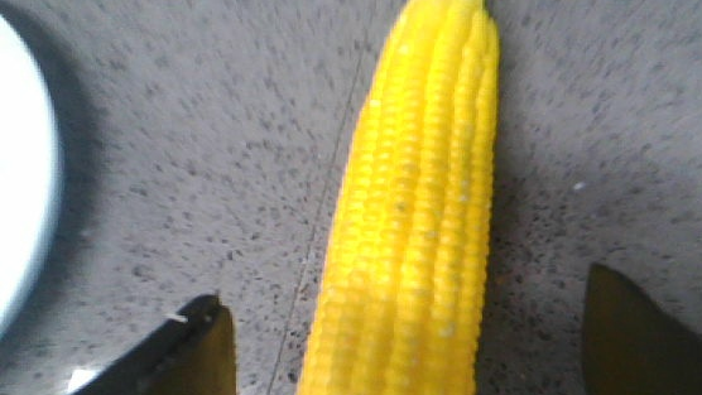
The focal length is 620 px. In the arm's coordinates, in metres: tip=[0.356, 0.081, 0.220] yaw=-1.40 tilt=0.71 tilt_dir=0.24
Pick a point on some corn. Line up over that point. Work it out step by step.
Corn: at (385, 389)
Where the gripper would land: (427, 351)
Offset right in the image ≈ -0.011 m
Offset up in the image ≈ -0.008 m
Image right, in the arm's axes = (cos(yaw), sin(yaw)) = (cos(-1.40), sin(-1.40)) = (0.170, -0.985)
Image up, in the arm's axes = (-sin(yaw), cos(yaw)) = (0.985, 0.170)
Move = offset right × image right + offset up × image up = -0.011 × (0.170, -0.985) + (-0.008) × (0.985, 0.170) = (-0.010, 0.009) m
Goal = tip + move = (0.356, 0.081) + (-0.010, 0.009) = (0.346, 0.090) m
Distance to move = √((-0.010)² + 0.009²) = 0.013 m
Lined up to begin with (within 0.02 m)? 0.013 < 0.02, so yes
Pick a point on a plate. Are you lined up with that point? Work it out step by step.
Plate: at (29, 136)
Where the gripper would land: (427, 351)
Offset right in the image ≈ -0.139 m
Offset up in the image ≈ 0.078 m
Image right, in the arm's axes = (cos(yaw), sin(yaw)) = (cos(-1.40), sin(-1.40)) = (0.170, -0.985)
Image up, in the arm's axes = (-sin(yaw), cos(yaw)) = (0.985, 0.170)
Move = offset right × image right + offset up × image up = -0.139 × (0.170, -0.985) + 0.078 × (0.985, 0.170) = (0.053, 0.150) m
Goal = tip + move = (0.356, 0.081) + (0.053, 0.150) = (0.409, 0.231) m
Distance to move = √(0.053² + 0.150²) = 0.159 m
Lined up (within 0.02 m)? 0.159 ≥ 0.02, so no
